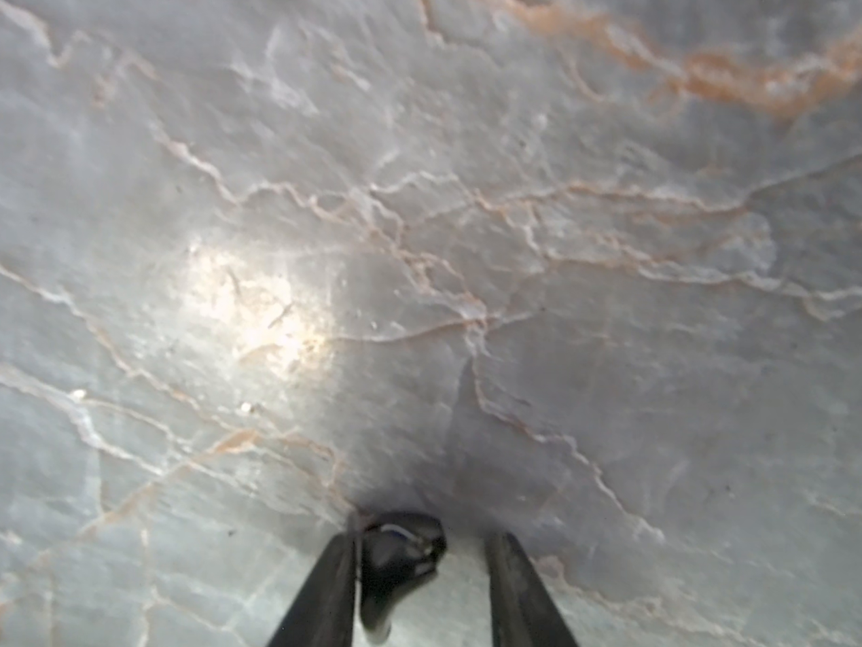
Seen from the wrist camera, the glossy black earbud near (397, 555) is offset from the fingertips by 0.4 cm left.
